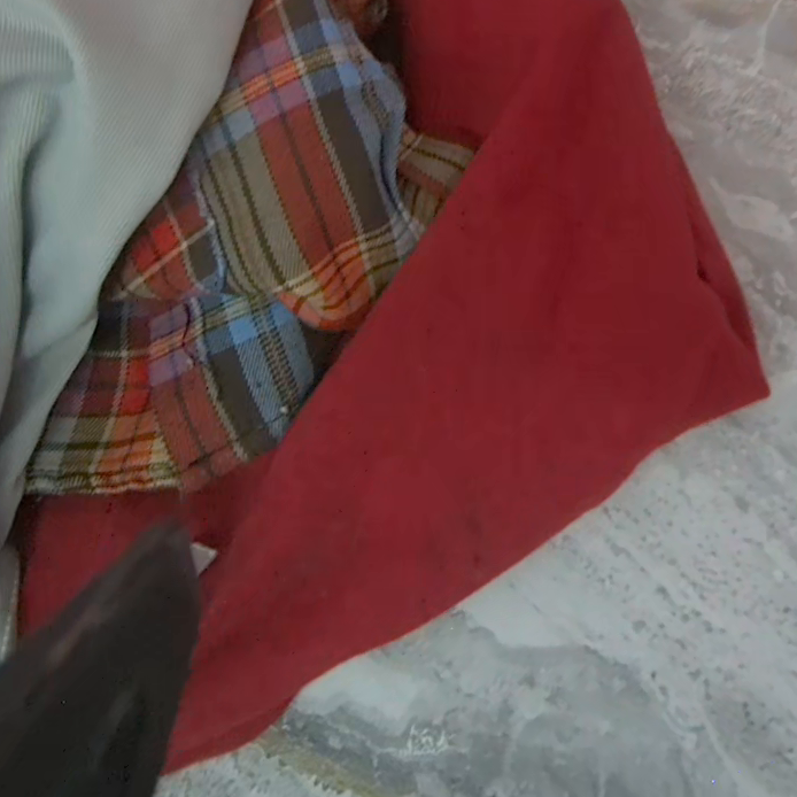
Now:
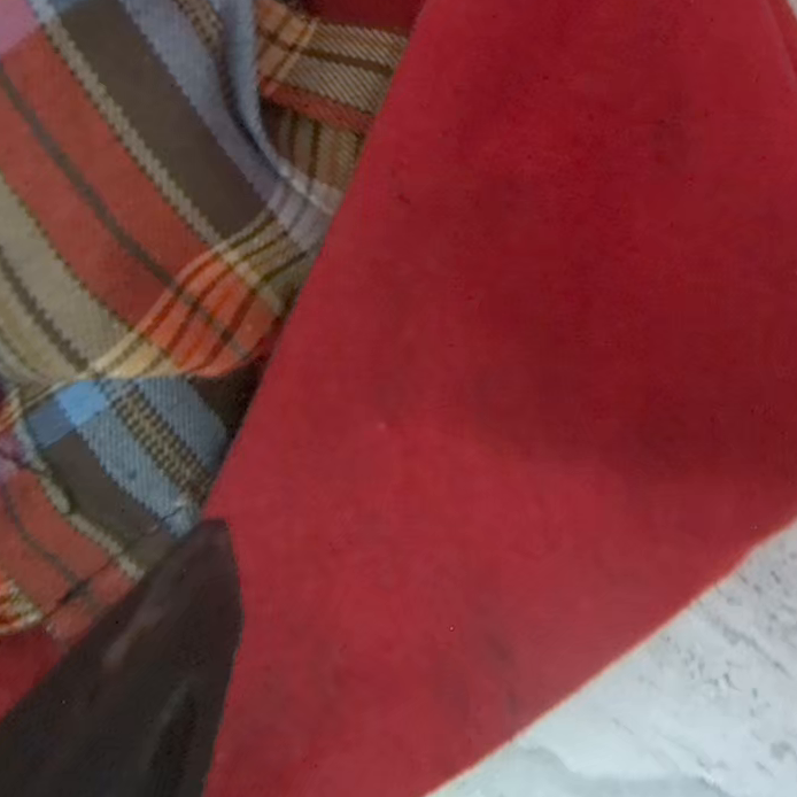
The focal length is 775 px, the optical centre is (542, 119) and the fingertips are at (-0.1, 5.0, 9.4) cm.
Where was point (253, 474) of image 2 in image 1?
[337, 393]
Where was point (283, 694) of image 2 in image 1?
[321, 553]
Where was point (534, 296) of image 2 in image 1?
[527, 298]
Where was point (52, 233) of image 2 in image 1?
[286, 205]
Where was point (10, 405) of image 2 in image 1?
[195, 327]
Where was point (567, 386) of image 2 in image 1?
[537, 356]
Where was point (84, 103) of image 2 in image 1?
[318, 142]
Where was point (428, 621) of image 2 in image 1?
[426, 504]
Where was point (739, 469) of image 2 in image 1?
[629, 408]
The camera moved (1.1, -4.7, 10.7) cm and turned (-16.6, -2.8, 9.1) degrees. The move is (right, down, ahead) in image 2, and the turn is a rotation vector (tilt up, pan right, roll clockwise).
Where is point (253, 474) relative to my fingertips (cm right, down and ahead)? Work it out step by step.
In image 1: (337, 393)
Lens distortion: small
Without the rotation = (337, 393) rotated by (16.6, 2.8, -9.1) degrees = (414, 181)
Shift in y = 181 − 474 = -293 px
Pixels from centre = 181 − 119 = 62 px
Depth = (focal length × move down − pixels from centre × move ahead) ÷ shift = (775 × (-4.7) − 62 × 10.7) ÷ (-293) = (-3642.5 − 663.4) ÷ (-293) = -4305.9 ÷ (-293) = 14.7 cm
Right of the camera ≈ -5.5 cm
Down from the camera ≈ 6.3 cm
From the fingertips = (right, down, depth) − fingertips = (-5.5, 6.3, 14.7) − (-0.1, 5.0, 9.4) = (-5.4, 1.3, 5.3) cm
Would closing now pinch that exact spot? no
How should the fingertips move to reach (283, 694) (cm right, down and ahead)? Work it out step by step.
In image 1: (321, 553)
Lens distortion: small
Without the rotation = (321, 553) rotated by (16.6, 2.8, -9.1) degrees = (429, 313)
Shift in y = 313 − 694 = -381 px
Pixels from centre = 313 − 119 = 194 px
Depth = (focal length × move down − pixels from centre × move ahead) ÷ shift = (775 × (-4.7) − 194 × 10.7) ÷ (-381) = (-3642.5 − 2075.8) ÷ (-381) = -5718.3 ÷ (-381) = 15.0 cm
Right of the camera ≈ -5.0 cm
Down from the camera ≈ 10.4 cm
From the fingertips = (right, down, depth) − fingertips = (-5.0, 10.4, 15.0) − (-0.1, 5.0, 9.4) = (-4.9, 5.4, 5.6) cm
Would closing now pinch that exact spot? no
